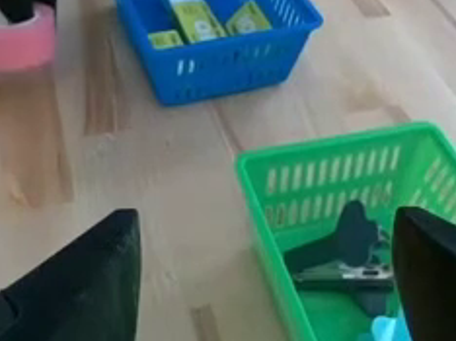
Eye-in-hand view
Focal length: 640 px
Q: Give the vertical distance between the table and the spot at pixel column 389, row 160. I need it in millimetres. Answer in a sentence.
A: Measured up from the table, the spot at pixel column 389, row 160 is at 39 mm.
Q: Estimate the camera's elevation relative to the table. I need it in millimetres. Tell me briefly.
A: The lens's height over the table is 283 mm.
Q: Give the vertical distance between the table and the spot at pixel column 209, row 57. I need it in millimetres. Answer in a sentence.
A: Relative to the table, the height of the spot at pixel column 209, row 57 is 42 mm.
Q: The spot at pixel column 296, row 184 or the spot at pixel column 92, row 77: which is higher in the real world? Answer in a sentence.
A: The one that's higher is the spot at pixel column 296, row 184.
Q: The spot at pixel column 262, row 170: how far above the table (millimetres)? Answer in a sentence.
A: Relative to the table, the height of the spot at pixel column 262, row 170 is 50 mm.
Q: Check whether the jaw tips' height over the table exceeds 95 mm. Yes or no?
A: Yes.
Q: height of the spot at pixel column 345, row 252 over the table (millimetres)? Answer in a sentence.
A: Relative to the table, the height of the spot at pixel column 345, row 252 is 37 mm.
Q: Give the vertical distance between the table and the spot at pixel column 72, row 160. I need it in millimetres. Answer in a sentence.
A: The spot at pixel column 72, row 160 is 0 mm above the table.
